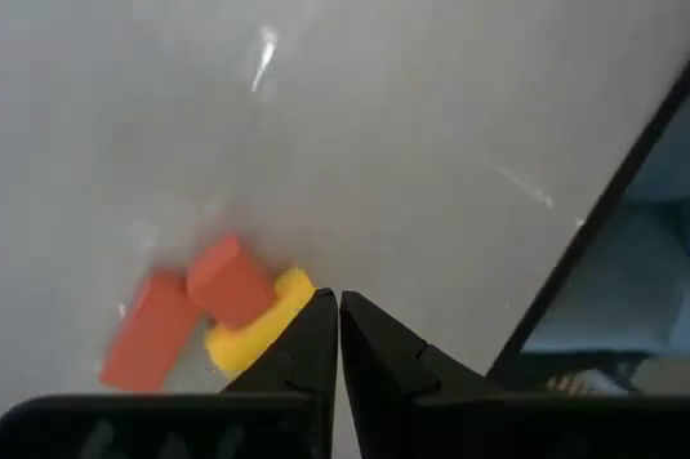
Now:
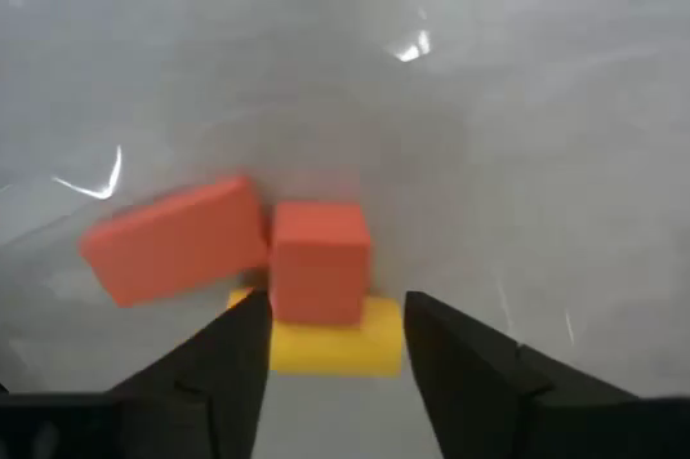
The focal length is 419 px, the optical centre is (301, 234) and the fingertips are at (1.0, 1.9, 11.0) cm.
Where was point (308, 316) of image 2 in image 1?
[242, 318]
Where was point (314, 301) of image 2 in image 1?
[240, 302]
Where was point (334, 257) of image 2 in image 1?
[227, 271]
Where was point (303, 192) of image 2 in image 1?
[198, 250]
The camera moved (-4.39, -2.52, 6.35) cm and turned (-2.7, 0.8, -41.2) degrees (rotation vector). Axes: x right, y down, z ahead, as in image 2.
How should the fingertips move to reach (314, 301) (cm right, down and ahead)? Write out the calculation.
Same point in image 1: (240, 302)
Lens distortion: small
With the camera's turn undone = (240, 302) rotated by (2.7, -0.8, 41.2) degrees = (212, 225)
Disparity in x = 212 - 314 = -102 px
Pixels from centre = 212 - 301 = -89 px
Depth = (focal length × move right - pixels from centre × move ahead) / disparity = (419 × (-4.39) - (-89) × 6.35) / (-102) = (-1839.41 - (-565.15)) / (-102) = -1274.26 / (-102) = 12.5 cm
Right of the camera = (x - centre x) × depth / focal length = (314 - 301) × 12.5 / 419 = 0.4 cm
Down from the camera = (y - centre y) × depth / focal length = (301 - 234) × 12.5 / 419 = 2.0 cm
Offset = (right, down, depth) - fingertips = (0.4, 2.0, 12.5) - (1.0, 1.9, 11.0) = (-0.6, 0.1, 1.5) cm
Between the fingers? maybe
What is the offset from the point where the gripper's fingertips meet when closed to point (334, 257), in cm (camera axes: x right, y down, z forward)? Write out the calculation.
Same point in image 1: (227, 271)
Lens distortion: small
With the camera's turn undone = (227, 271) rotated by (2.7, -0.8, 41.2) degrees = (222, 193)
Disparity in x = 222 - 334 = -112 px
Pixels from centre = 222 - 301 = -79 px
Depth = (focal length × move right - pixels from centre × move ahead) / disparity = (419 × (-4.39) - (-79) × 6.35) / (-112) = (-1839.41 - (-501.65)) / (-112) = -1337.76 / (-112) = 11.9 cm
Right of the camera = (x - centre x) × depth / focal length = (334 - 301) × 11.9 / 419 = 0.9 cm
Down from the camera = (y - centre y) × depth / focal length = (257 - 234) × 11.9 / 419 = 0.7 cm
Offset = (right, down, depth) - fingertips = (0.9, 0.7, 11.9) - (1.0, 1.9, 11.0) = (-0.1, -1.2, 0.9) cm
Between the fingers? maybe
